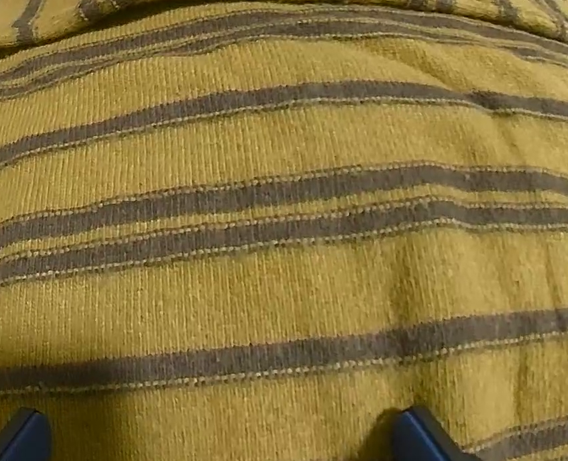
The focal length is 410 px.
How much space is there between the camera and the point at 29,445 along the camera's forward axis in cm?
7.7

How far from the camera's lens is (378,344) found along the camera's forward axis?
4.17 inches

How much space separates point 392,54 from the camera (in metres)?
0.152

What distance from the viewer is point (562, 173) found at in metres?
0.129

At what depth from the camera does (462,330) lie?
104 mm

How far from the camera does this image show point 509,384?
0.338ft

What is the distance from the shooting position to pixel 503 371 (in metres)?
0.103

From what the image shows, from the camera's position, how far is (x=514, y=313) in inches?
4.27

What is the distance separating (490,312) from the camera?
0.352 feet
